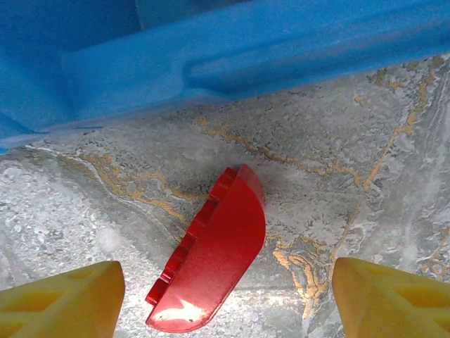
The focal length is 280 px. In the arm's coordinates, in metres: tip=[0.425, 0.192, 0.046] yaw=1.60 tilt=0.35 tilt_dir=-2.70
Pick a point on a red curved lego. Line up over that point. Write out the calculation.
Red curved lego: at (214, 257)
Where the gripper would land: (229, 273)
Gap right in the picture ≈ -0.004 m
Gap up in the picture ≈ 0.007 m
Picture right, in the arm's axes = (cos(yaw), sin(yaw)) = (cos(1.60), sin(1.60)) = (-0.029, 1.000)
Picture up, in the arm's axes = (-sin(yaw), cos(yaw)) = (-1.000, -0.029)
Move = gap right * picture right + gap up * picture up = -0.004 * (-0.029, 1.000) + 0.007 * (-1.000, -0.029) = (-0.007, -0.004) m
New position = tip + move = (0.425, 0.192) + (-0.007, -0.004) = (0.418, 0.188) m
Length of the move = sqrt((-0.007)^2 + (-0.004)^2) = 0.008 m
Lined up to begin with (within 0.02 m)? 0.008 < 0.02, so yes
